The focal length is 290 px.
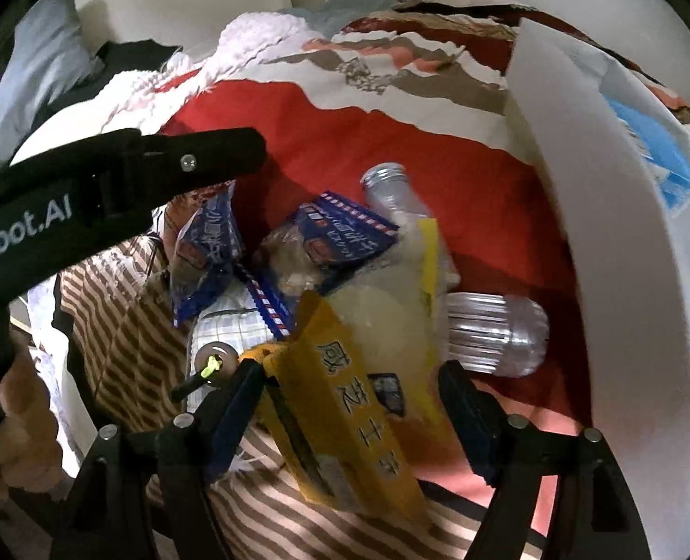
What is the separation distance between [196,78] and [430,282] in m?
0.493

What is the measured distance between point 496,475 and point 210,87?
20.01 inches

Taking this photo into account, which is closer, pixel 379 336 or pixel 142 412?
pixel 379 336

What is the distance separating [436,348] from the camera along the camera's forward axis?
0.103 m

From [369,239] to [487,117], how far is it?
0.184 m

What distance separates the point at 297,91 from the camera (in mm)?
255

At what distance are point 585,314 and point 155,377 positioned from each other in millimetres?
262

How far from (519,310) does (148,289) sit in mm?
251

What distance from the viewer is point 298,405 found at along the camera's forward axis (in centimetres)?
9.5

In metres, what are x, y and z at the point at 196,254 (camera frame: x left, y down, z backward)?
(0.086, -0.015, -0.148)

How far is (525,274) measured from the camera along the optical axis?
0.141m

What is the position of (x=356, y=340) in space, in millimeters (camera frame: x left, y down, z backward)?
(-4, 23, -104)

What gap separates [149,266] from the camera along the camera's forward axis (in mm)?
213

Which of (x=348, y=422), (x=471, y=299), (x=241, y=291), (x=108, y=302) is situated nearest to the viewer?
(x=348, y=422)

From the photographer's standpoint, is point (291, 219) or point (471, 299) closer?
point (471, 299)

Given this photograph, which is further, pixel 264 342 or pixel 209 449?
pixel 264 342

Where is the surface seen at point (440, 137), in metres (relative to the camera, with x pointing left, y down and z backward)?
(-0.076, -0.114, -0.199)

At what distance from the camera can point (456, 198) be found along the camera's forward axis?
16.9 centimetres

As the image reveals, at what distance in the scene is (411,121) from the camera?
21.5cm

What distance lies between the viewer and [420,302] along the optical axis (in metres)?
0.107

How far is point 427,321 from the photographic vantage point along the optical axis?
104mm

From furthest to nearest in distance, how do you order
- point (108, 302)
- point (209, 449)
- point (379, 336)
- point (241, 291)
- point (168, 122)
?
1. point (168, 122)
2. point (108, 302)
3. point (241, 291)
4. point (379, 336)
5. point (209, 449)

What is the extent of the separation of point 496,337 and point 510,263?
0.053 metres
